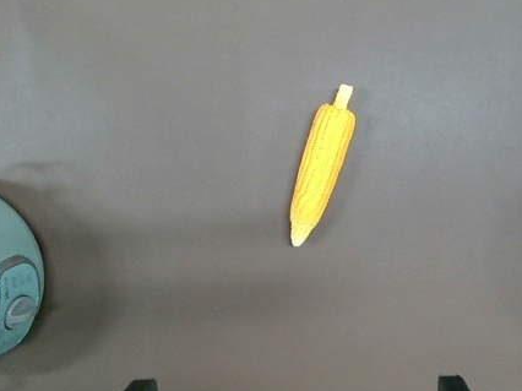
Is the corn at <332, 125> more than 2 cm in width? Return a boolean. true
Please estimate the real-world length of the corn at <332, 125>, taking its longest visible dimension. I'd say 21.0 cm.
At what distance from the camera does the corn at <332, 125> appear? The corn at <332, 125> sits about 57.9 cm away.
